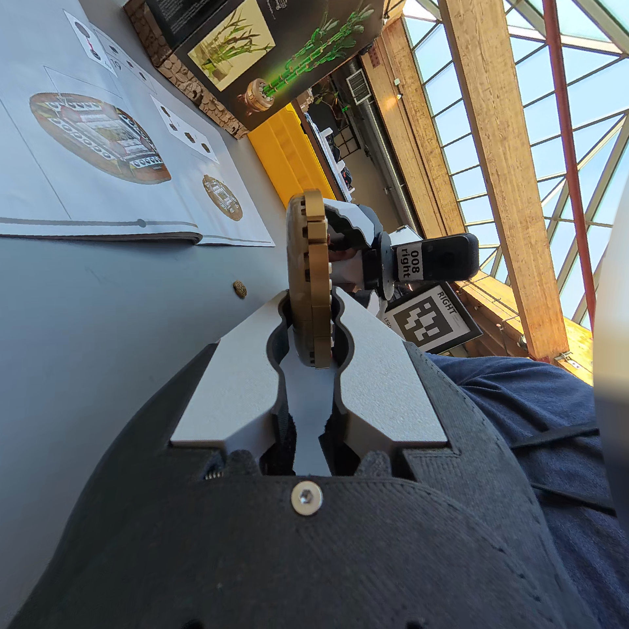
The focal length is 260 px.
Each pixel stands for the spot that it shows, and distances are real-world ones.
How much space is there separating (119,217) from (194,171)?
14.4 centimetres

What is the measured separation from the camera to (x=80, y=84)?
5.79 inches

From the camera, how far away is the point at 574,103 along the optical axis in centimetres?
479.7

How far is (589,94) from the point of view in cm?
466.3

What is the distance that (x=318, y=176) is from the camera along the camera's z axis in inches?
21.30

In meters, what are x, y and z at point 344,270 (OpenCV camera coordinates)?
(0.031, -0.045, 0.272)

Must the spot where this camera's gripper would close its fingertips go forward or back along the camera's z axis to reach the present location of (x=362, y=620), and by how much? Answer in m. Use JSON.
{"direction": "back", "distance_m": 0.115}

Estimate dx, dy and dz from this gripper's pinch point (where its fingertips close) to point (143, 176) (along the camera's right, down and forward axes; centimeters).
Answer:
(-10.4, -7.1, 0.9)

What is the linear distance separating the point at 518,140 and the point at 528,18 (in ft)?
9.000

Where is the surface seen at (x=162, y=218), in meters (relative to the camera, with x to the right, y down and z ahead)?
(-0.094, -0.059, 0.163)

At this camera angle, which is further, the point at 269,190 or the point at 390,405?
the point at 269,190

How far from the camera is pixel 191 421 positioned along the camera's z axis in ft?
0.225

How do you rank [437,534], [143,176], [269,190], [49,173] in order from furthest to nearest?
[269,190] > [143,176] > [49,173] > [437,534]

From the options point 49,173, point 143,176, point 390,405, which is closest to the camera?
point 390,405

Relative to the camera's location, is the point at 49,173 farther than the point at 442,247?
No

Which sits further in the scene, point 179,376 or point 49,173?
point 49,173

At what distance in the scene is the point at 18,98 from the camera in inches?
4.72

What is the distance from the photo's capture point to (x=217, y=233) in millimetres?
245

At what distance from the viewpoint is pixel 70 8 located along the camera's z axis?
0.520 feet

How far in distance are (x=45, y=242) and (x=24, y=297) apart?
0.029m

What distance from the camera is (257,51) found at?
30.7 cm

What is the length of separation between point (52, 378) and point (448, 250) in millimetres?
290

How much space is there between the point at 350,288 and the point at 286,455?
167mm

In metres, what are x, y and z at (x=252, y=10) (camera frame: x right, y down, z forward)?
(-0.062, -0.304, 0.264)

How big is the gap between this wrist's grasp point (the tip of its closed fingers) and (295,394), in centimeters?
14.3

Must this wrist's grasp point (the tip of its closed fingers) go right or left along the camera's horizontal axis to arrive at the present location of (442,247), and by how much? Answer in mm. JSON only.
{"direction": "right", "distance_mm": 127}

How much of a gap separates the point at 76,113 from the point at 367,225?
0.199 meters
